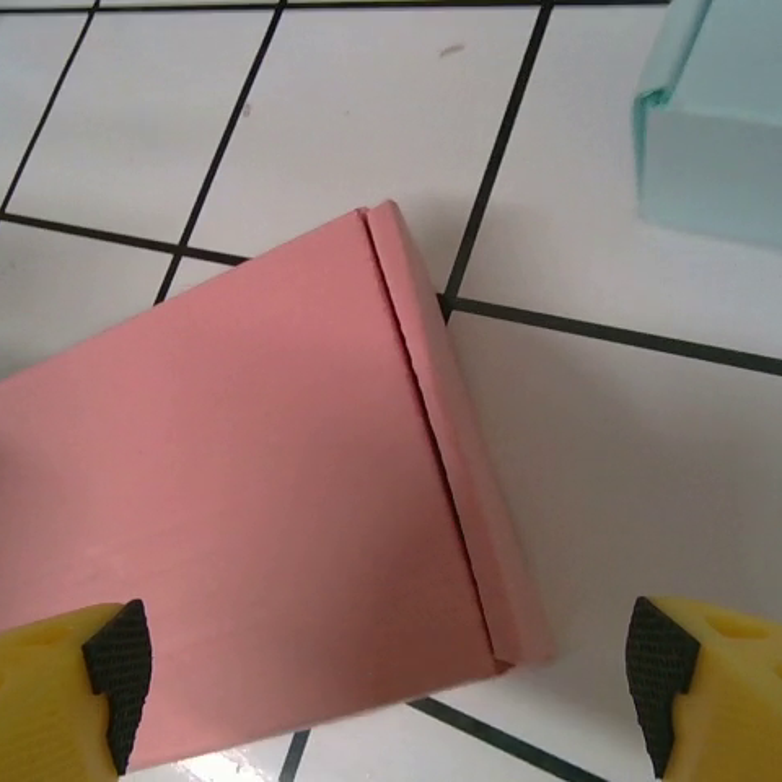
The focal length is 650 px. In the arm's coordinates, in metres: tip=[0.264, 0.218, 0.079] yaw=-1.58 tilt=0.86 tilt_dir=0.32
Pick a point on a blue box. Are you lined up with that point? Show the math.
Blue box: pixel (781, 132)
Where the gripper would land, going straight down: (438, 632)
Gap right in the picture ≈ 0.071 m
Gap up in the picture ≈ 0.088 m
Picture right, in the arm's axes = (cos(yaw), sin(yaw)) = (cos(-1.58), sin(-1.58)) = (-0.009, -1.000)
Picture up, in the arm's axes = (-sin(yaw), cos(yaw)) = (1.000, -0.009)
Move = gap right × picture right + gap up × picture up = 0.071 × (-0.009, -1.000) + 0.088 × (1.000, -0.009) = (0.087, -0.072) m
Target = tip + move = (0.264, 0.218) + (0.087, -0.072) = (0.351, 0.146) m
Distance to move = √(0.087² + (-0.072)²) = 0.113 m
Lined up (within 0.02 m)? 0.113 ≥ 0.02, so no
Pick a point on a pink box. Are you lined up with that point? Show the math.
Pink box: pixel (196, 540)
Where the gripper would land, going straight down: (438, 632)
Gap right in the picture ≈ -0.053 m
Gap up in the picture ≈ 0.020 m
Picture right, in the arm's axes = (cos(yaw), sin(yaw)) = (cos(-1.58), sin(-1.58)) = (-0.009, -1.000)
Picture up, in the arm's axes = (-sin(yaw), cos(yaw)) = (1.000, -0.009)
Move = gap right × picture right + gap up × picture up = -0.053 × (-0.009, -1.000) + 0.020 × (1.000, -0.009) = (0.020, 0.053) m
Target = tip + move = (0.264, 0.218) + (0.020, 0.053) = (0.284, 0.271) m
Distance to move = √(0.020² + 0.053²) = 0.057 m
Lined up (within 0.02 m)? 0.057 ≥ 0.02, so no
